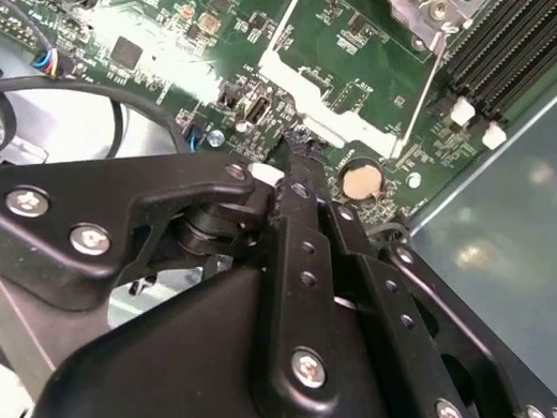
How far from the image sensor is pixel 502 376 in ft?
0.303

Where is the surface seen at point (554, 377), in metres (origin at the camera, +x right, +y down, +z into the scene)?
(0.199, 0.122, 0.311)

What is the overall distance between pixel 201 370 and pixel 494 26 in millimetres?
178

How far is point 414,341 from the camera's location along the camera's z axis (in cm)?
8.2

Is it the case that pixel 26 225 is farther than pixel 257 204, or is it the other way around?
pixel 257 204

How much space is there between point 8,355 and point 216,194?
54mm

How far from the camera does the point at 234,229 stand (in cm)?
11.3

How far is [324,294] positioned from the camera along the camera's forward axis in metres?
0.083

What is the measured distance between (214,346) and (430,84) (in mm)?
161

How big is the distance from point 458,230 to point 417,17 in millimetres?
110

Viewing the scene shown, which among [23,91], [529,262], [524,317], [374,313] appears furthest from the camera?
[524,317]

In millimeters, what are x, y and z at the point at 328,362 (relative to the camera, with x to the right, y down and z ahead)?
(8, 24, 67)

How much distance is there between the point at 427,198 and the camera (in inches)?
8.76

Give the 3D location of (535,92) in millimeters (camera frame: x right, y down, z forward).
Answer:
(115, -52, 189)

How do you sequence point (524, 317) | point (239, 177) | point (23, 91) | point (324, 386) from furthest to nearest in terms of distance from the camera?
1. point (524, 317)
2. point (23, 91)
3. point (239, 177)
4. point (324, 386)

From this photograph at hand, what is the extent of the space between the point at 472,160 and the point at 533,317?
12.9 centimetres

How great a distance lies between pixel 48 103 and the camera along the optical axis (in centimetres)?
20.0

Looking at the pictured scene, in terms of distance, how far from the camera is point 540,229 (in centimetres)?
22.5

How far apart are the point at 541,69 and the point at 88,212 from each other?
0.191 m

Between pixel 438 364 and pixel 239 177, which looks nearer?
pixel 438 364

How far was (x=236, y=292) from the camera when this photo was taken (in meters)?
0.081

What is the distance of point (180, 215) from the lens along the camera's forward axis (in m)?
0.110

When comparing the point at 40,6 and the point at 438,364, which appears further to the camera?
the point at 40,6
